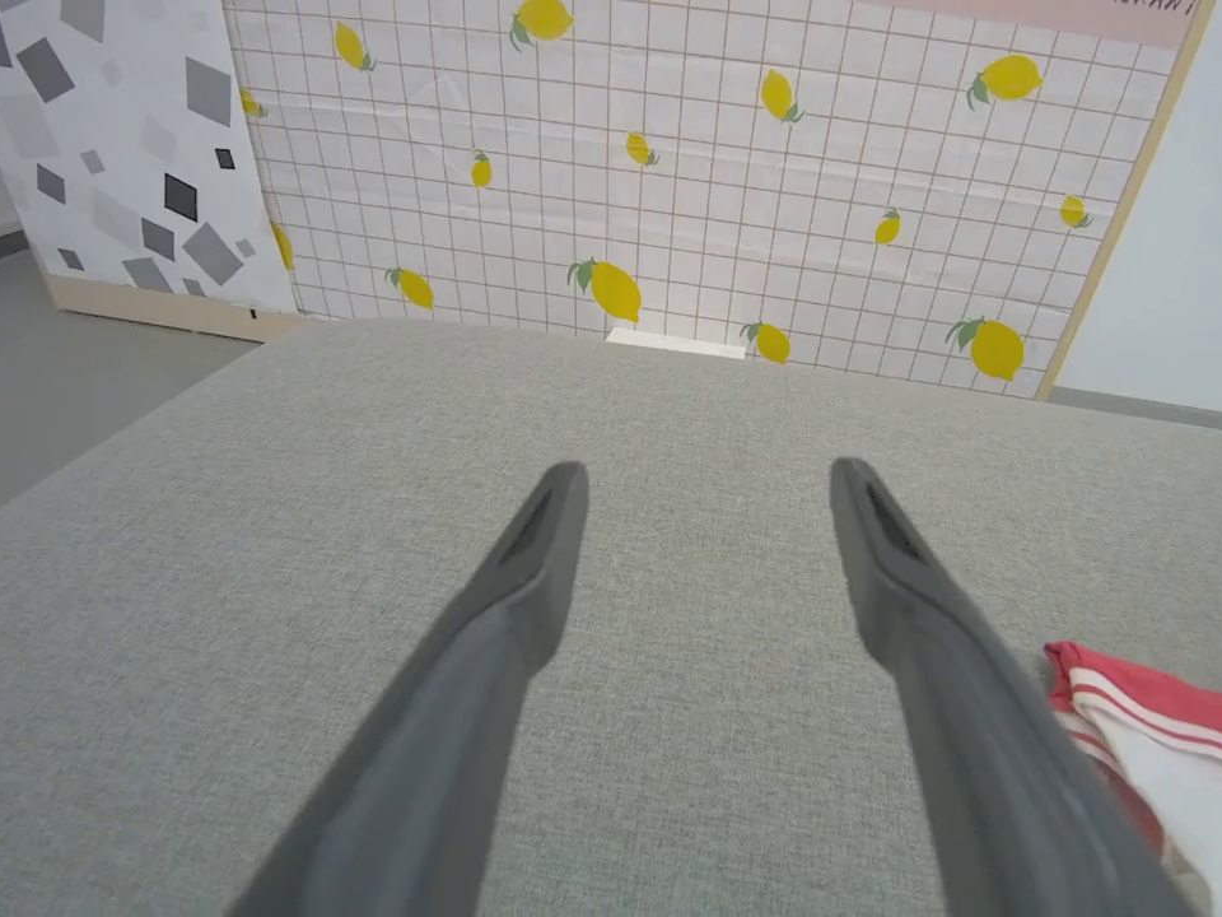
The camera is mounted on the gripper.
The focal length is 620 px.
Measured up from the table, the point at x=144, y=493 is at zero centimetres.
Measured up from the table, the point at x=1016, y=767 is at fifteen centimetres.
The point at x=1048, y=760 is fifteen centimetres above the table.
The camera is twenty-one centimetres above the table.
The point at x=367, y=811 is fifteen centimetres above the table.
